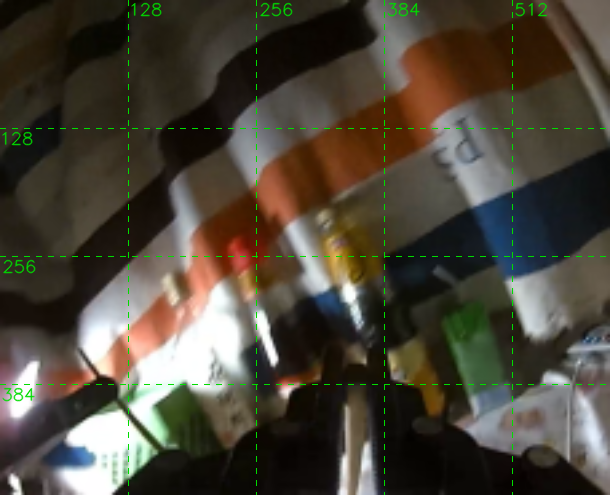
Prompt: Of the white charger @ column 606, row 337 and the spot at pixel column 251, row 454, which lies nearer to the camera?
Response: The spot at pixel column 251, row 454.

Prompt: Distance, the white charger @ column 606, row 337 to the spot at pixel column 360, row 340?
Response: Approx. 25.2 cm.

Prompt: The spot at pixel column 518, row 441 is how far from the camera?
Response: Approx. 27.8 cm.

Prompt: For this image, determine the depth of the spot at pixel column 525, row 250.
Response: Approx. 24.6 cm.

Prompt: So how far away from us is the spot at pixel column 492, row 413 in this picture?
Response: Approx. 29.8 cm.

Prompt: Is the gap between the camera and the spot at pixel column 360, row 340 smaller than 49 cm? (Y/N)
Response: Y.

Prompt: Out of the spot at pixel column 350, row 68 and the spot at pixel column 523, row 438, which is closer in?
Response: The spot at pixel column 523, row 438.

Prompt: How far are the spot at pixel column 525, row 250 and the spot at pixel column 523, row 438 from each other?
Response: Approx. 18.8 cm.

